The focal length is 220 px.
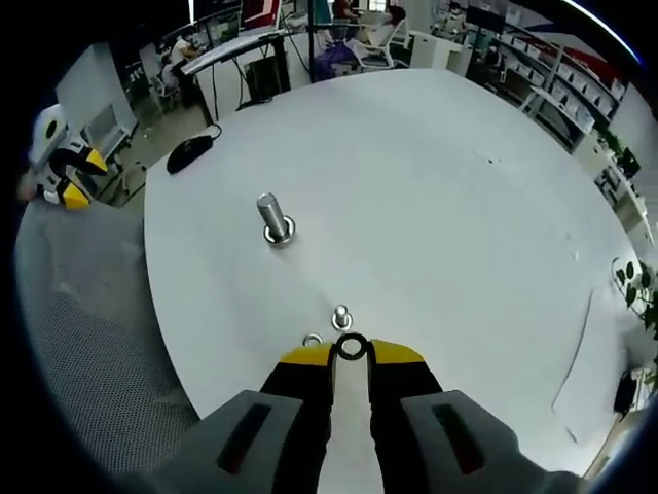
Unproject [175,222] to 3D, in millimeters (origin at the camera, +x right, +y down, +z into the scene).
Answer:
(-259, -36, 260)

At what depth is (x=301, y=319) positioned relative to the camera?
20.1 cm

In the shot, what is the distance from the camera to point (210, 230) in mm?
252

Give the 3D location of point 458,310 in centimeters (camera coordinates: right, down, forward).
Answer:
(12.2, 6.8, 20.3)

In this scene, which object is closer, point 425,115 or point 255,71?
point 425,115

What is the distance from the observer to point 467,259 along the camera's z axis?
23.1cm

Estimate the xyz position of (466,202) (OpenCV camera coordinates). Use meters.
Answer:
(0.176, -0.064, 0.273)

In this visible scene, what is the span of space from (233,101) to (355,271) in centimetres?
211.6

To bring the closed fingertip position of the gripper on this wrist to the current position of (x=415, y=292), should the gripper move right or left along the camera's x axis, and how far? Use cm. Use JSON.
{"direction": "right", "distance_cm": 6.4}

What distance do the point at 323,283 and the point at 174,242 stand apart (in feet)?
0.75

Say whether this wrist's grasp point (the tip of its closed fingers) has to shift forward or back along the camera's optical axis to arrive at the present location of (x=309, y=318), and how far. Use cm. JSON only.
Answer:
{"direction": "forward", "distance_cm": 7.4}

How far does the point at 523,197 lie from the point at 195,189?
0.57 m

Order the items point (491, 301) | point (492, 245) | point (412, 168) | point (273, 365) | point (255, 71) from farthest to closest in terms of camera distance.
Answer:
1. point (255, 71)
2. point (412, 168)
3. point (492, 245)
4. point (491, 301)
5. point (273, 365)

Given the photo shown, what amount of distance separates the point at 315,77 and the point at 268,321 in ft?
7.30

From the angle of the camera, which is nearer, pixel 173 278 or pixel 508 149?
pixel 173 278

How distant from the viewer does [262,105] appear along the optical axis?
0.42 metres

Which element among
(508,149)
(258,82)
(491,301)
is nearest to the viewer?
(491,301)

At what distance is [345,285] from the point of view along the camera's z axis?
218mm

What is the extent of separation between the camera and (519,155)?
354mm

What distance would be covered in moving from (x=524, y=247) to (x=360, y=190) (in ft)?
0.85

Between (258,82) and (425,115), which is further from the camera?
(258,82)

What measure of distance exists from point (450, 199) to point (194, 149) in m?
0.47

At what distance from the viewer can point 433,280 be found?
22.0 cm

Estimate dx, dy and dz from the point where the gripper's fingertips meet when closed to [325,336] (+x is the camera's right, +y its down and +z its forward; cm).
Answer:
(-2.8, 3.0, 6.7)

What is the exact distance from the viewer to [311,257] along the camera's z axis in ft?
0.76

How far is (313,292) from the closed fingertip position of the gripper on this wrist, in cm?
9.7

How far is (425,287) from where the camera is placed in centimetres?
21.6
